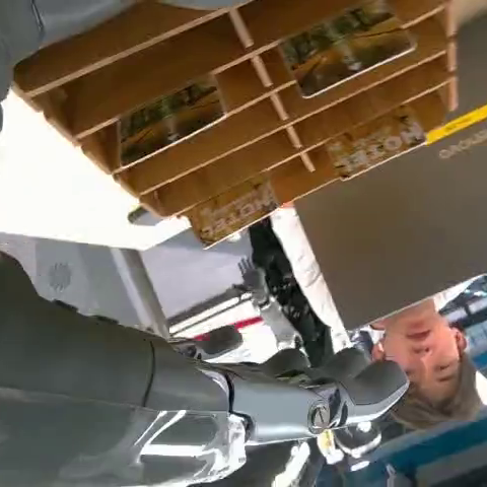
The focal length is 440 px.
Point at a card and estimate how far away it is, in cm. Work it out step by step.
Location: (163, 122)
Endpoints: (120, 142), (219, 96)
Apparent size = sqrt((219 - 120)**2 + (142 - 96)**2) = 109 px
Actual size ~ 5.2 cm
Distance from the camera = focal length * actual size / apparent size = 440 * 5.2 / 109 = 21.0 cm
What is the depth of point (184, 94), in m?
0.211
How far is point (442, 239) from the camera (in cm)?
39.4
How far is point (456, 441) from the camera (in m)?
3.770
